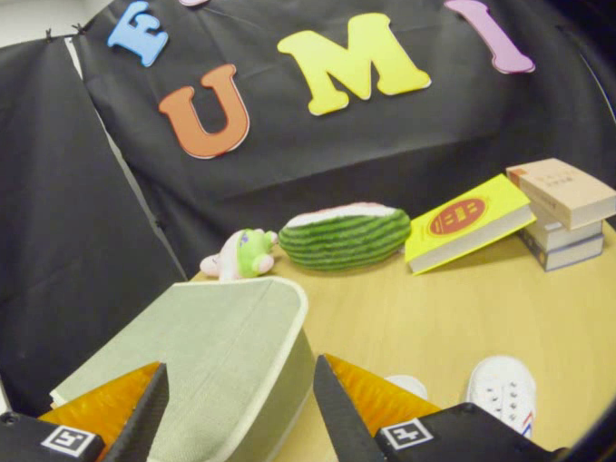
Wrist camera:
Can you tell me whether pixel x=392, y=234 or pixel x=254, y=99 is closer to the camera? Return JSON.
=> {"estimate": "pixel x=392, y=234"}
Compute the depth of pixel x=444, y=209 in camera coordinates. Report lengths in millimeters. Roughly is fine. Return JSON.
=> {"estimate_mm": 617}
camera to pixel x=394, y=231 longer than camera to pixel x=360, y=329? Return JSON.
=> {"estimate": true}
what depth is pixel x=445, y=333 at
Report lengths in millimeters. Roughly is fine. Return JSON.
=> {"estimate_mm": 382}
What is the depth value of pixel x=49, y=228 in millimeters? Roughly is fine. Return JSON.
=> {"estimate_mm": 684}
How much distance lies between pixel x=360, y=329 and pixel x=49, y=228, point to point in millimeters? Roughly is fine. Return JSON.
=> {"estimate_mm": 981}
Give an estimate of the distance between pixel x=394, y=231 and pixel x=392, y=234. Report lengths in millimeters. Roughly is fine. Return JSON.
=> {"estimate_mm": 8}
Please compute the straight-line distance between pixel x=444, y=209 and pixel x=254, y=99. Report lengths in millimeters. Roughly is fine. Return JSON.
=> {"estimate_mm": 609}
